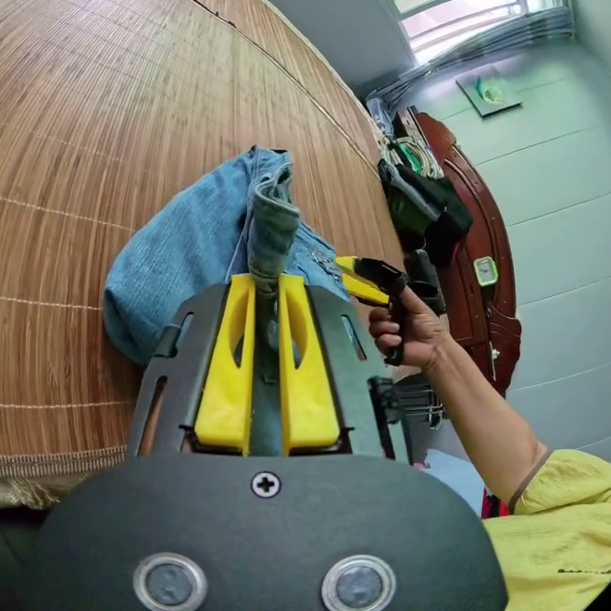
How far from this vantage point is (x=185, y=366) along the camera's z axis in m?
0.075

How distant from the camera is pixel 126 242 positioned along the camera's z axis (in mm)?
163

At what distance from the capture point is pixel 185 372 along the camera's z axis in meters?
0.073

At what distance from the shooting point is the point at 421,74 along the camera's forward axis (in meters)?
1.588

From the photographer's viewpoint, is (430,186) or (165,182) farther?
(430,186)

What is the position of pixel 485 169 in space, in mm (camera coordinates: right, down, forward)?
(1429, -984, 1600)

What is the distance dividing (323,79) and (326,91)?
0.140 metres

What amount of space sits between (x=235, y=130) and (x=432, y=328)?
378 millimetres

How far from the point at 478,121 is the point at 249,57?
2.274 metres

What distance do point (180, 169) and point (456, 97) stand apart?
8.988 feet

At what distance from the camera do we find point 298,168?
43.3cm

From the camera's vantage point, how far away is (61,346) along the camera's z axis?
0.117m

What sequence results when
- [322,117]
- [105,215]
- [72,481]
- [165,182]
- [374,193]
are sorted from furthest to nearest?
[374,193], [322,117], [165,182], [105,215], [72,481]

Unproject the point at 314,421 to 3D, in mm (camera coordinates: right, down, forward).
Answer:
(3, 32, 69)

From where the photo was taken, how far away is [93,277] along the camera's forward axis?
142mm

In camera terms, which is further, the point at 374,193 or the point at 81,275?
the point at 374,193

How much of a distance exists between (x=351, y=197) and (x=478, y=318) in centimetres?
129.9

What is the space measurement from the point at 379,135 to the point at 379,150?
30.7 centimetres

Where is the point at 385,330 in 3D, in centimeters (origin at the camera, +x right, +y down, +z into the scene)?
(10.4, 3.2, 33.4)

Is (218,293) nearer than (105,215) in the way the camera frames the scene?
Yes

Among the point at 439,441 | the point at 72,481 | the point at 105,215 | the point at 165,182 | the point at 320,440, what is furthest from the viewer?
the point at 439,441

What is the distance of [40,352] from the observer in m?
0.104

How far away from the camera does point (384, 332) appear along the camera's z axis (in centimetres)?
33.4
